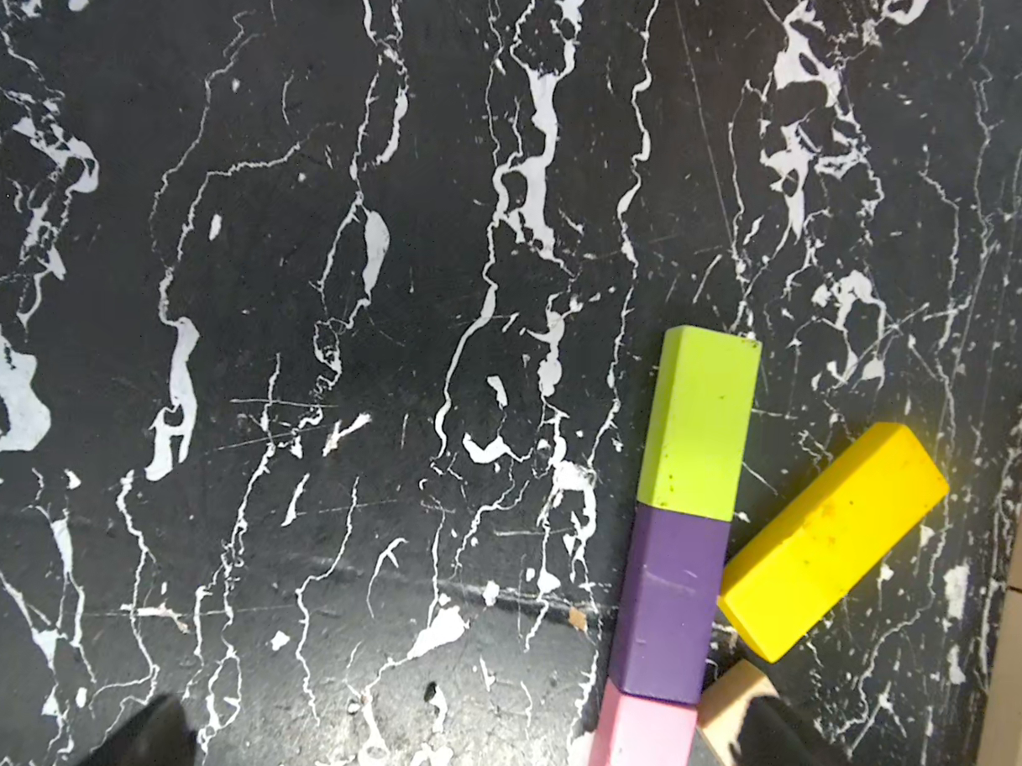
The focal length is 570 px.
Distance of the yellow block @ (800, 565) from the lens? Reply in plain English.
Answer: 0.200 m or so.
Measure the green block @ (710, 363) for me, longest side. Reply in plain English.
Answer: Somewhere around 0.059 m.
Would you mind estimating how wide the green block @ (710, 363) is? Reply in plain English.
Answer: About 0.033 m.
Longest visible extent of the yellow block @ (800, 565)? Reply in plain English.
Answer: Around 0.092 m long.
Need depth of the green block @ (710, 363) from the camera. Reply in plain English.
Answer: 0.196 m or so.
